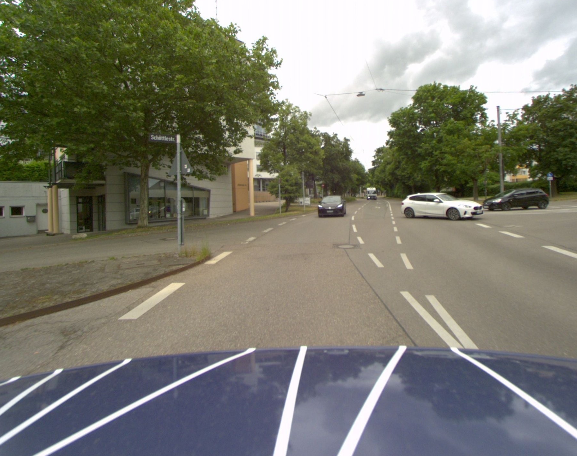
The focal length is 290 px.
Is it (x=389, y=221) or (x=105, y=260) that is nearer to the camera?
(x=105, y=260)

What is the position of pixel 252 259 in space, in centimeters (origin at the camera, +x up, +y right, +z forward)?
(-80, -91, 799)

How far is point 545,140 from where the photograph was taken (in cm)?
2801

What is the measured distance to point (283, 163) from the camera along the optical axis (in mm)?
29852

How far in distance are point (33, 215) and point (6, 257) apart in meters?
15.3

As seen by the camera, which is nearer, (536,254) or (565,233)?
(536,254)

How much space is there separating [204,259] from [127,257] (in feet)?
11.0

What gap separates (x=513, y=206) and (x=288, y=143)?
19.5 metres

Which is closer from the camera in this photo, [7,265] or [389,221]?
[7,265]

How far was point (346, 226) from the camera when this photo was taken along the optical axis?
1772 cm

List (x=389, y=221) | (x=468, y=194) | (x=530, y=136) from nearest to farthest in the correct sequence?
(x=389, y=221) < (x=530, y=136) < (x=468, y=194)

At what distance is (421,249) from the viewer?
9.24m

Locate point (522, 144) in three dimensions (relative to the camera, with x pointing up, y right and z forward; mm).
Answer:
(8867, 24881, 28951)

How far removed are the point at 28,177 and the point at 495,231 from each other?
100.0 feet

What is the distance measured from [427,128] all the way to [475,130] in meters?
7.58

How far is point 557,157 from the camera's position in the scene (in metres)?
27.4

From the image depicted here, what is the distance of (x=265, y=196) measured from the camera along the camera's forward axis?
60.3m

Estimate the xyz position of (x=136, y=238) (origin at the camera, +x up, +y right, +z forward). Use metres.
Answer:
(-0.41, -6.79, 13.74)

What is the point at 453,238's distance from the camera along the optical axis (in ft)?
36.3

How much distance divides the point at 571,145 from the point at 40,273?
3979 centimetres

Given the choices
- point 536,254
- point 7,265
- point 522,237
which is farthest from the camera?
point 522,237

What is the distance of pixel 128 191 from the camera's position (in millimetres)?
19415

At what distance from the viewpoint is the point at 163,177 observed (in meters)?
21.6
